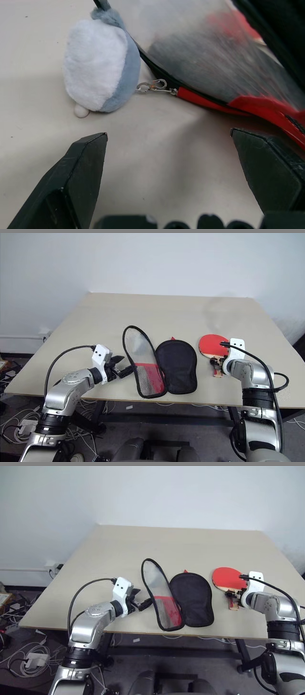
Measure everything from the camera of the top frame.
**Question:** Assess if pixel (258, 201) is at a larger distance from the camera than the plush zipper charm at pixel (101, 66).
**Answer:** No

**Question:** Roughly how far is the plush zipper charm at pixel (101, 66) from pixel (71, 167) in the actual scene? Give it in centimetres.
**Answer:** Roughly 9 cm

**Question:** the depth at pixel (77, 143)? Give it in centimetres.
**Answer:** Roughly 8 cm

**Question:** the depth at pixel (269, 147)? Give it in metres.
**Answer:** Roughly 0.07 m

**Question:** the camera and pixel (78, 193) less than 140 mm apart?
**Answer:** Yes

